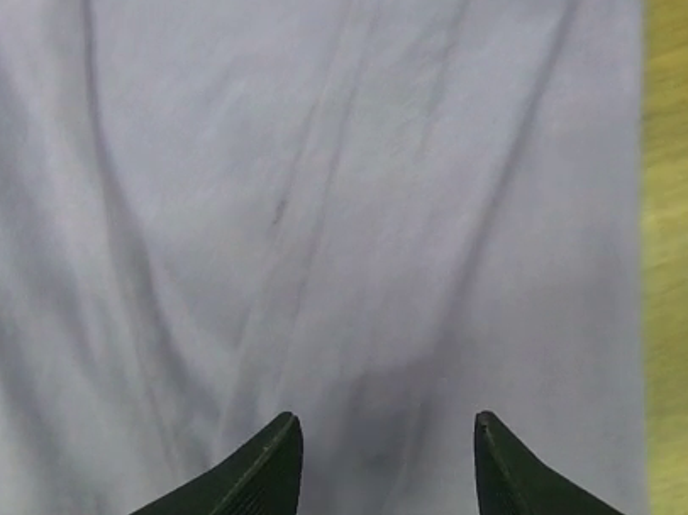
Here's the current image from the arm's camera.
How far should you strafe to line up with the cloth at (209, 183)?
left by 4.9 centimetres
how far away is the cloth at (209, 183) from the camera in this shot
18.4 centimetres
